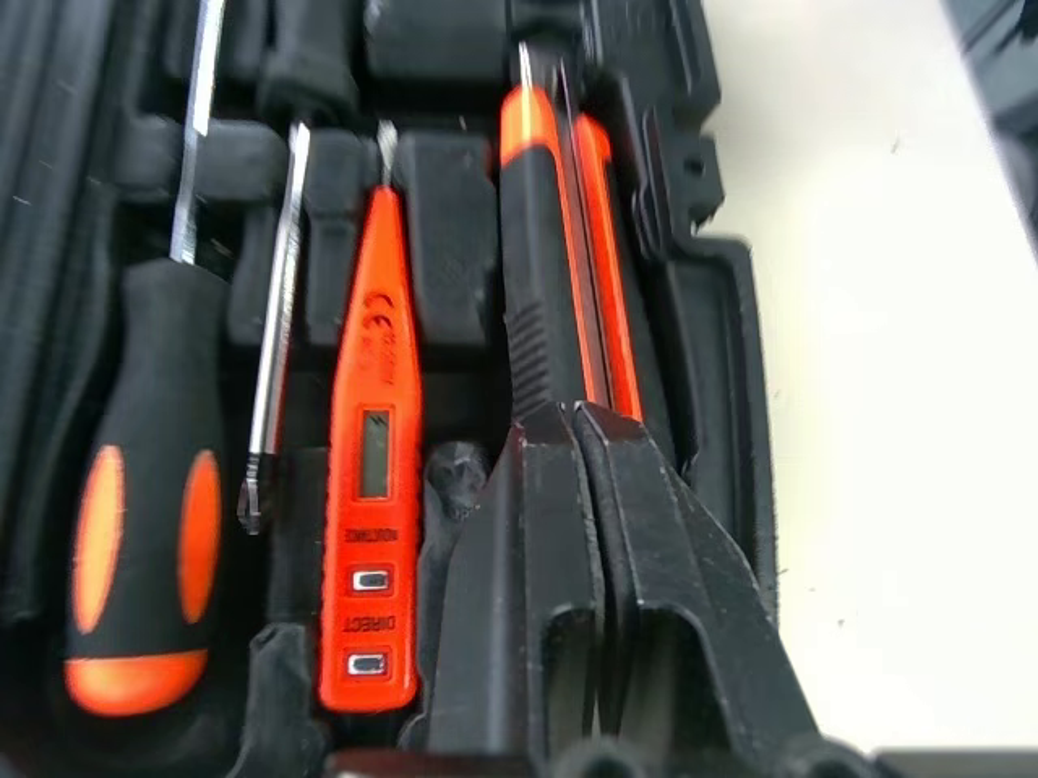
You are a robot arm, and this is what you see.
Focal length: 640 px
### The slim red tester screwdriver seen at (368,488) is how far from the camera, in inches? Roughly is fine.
Approx. 5 in.

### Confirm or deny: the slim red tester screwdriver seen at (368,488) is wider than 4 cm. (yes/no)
No.

